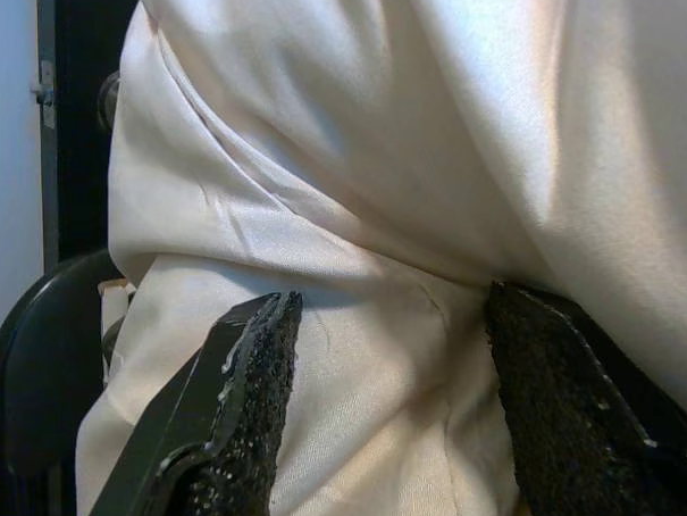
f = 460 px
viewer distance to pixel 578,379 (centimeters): 6.8
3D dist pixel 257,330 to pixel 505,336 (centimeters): 5.0
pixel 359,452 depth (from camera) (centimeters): 9.8
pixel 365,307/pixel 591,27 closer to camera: pixel 591,27
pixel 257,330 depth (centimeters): 8.2
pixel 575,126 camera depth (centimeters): 6.5
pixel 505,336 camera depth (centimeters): 9.3
